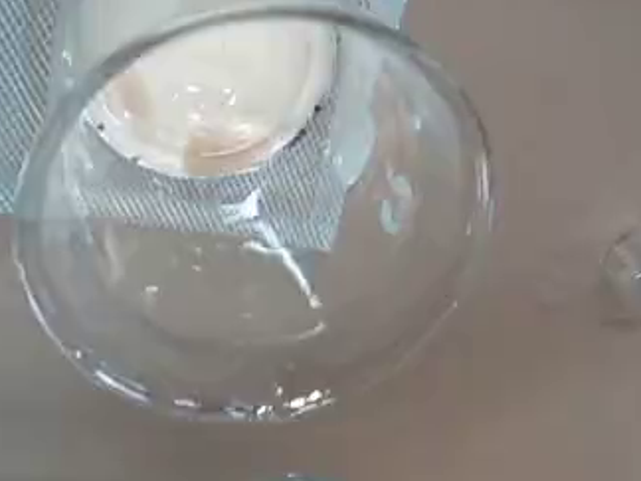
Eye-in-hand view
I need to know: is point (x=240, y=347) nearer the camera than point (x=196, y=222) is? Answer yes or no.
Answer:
Yes.
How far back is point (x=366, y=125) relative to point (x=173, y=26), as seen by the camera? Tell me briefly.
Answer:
52 millimetres more distance.
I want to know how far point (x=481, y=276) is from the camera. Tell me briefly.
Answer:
495 millimetres from the camera.
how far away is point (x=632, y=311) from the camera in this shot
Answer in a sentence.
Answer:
I'd estimate 545 millimetres.
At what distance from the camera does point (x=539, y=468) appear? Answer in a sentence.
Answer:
Point (x=539, y=468) sits about 619 millimetres away.
